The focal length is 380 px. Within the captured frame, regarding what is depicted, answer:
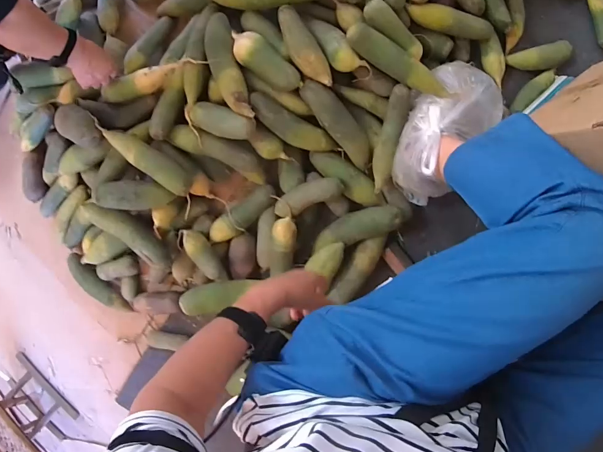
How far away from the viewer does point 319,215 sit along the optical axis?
767 mm

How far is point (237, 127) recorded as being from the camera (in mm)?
659

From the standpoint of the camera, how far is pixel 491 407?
35.1cm

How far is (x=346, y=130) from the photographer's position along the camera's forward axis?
0.661 meters

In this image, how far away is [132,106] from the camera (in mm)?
707

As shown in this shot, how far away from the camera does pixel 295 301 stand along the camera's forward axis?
49.0 cm

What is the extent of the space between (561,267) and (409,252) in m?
0.481

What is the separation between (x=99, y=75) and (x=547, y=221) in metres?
0.742

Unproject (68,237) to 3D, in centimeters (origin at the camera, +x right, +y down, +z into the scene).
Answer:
(-57.6, 4.2, 80.4)

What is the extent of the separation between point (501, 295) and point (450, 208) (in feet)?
1.444

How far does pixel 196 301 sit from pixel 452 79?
0.651 m

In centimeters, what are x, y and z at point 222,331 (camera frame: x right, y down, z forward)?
(-8.7, 11.7, 39.8)

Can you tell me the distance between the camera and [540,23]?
63.4 cm

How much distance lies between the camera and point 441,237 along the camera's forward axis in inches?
28.84

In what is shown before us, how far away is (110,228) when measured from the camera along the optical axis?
2.344ft

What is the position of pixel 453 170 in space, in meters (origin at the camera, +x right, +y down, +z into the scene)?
(0.213, -0.076, 0.494)
